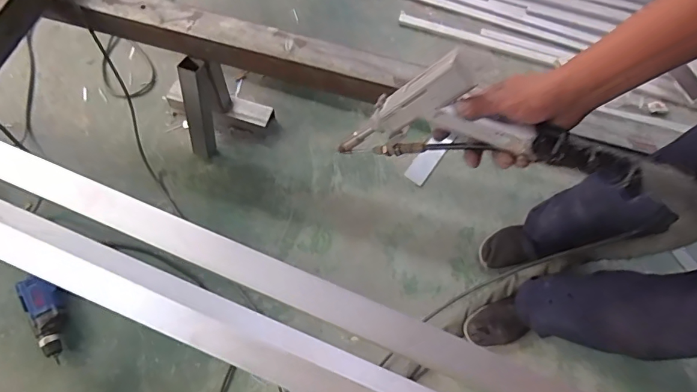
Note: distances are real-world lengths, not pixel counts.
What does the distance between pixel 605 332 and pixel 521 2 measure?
1.134 meters

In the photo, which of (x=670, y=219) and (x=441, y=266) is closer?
(x=670, y=219)

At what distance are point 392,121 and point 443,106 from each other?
0.068 m

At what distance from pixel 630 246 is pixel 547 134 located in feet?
1.460

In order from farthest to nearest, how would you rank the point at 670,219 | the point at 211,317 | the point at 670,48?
the point at 670,219, the point at 211,317, the point at 670,48

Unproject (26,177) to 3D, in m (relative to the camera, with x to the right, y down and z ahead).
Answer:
(-0.464, -0.026, 0.629)

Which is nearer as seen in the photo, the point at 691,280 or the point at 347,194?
the point at 691,280

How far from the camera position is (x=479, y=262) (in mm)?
1160

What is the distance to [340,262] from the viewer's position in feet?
3.722

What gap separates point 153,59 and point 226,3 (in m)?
0.332

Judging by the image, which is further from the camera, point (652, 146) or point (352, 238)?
point (352, 238)

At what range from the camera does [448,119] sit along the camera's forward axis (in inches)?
19.37

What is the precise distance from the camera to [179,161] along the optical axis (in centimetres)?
122.4

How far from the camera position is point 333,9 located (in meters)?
1.455

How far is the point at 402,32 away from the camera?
4.658 ft

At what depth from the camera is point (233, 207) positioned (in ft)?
3.800

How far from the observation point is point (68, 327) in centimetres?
102.7

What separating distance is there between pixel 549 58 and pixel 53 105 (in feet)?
4.790

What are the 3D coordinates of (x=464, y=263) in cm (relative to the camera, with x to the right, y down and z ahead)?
(31.0, 18.0, 116.2)

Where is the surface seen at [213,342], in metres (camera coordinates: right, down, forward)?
(-0.167, 0.181, 0.538)

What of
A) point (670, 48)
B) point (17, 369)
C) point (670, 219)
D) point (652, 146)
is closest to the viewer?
point (670, 48)

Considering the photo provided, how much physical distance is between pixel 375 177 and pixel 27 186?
825 millimetres

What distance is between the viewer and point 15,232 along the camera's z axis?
0.558 m
